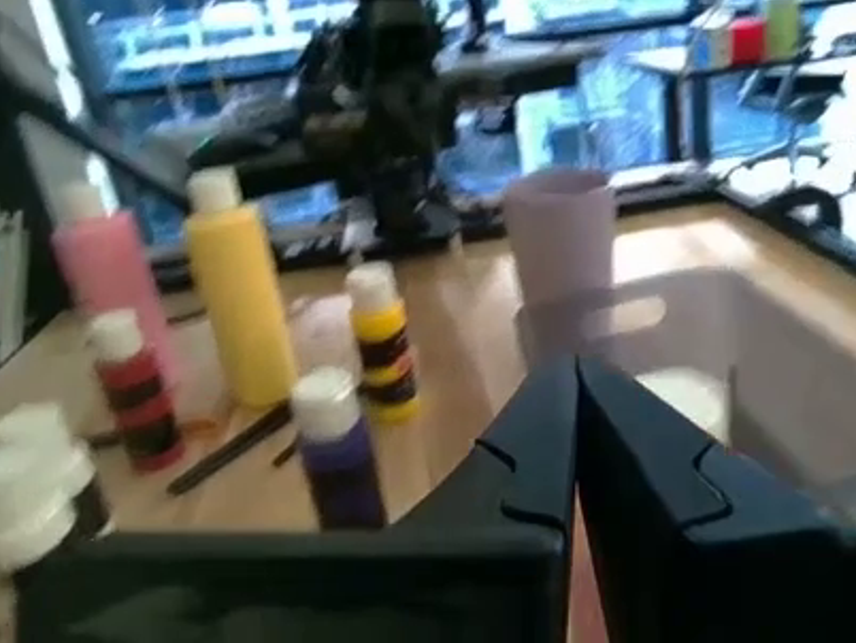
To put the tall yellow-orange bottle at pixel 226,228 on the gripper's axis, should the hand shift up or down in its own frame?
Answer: down
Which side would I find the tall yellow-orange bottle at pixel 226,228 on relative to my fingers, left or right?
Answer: left
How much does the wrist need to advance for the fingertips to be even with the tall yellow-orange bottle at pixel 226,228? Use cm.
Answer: approx. 32.3cm
